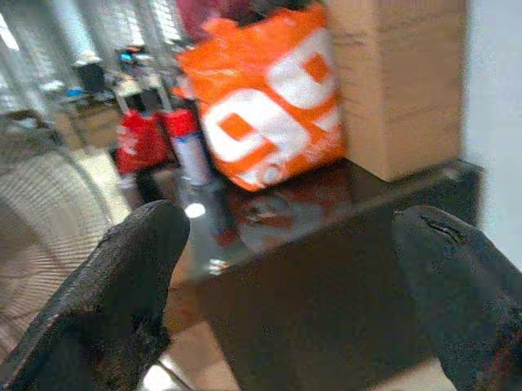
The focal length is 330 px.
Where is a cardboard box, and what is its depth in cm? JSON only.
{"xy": [400, 48], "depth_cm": 52.1}
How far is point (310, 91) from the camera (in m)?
0.65
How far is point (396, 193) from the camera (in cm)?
58.6
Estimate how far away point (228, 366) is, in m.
0.62
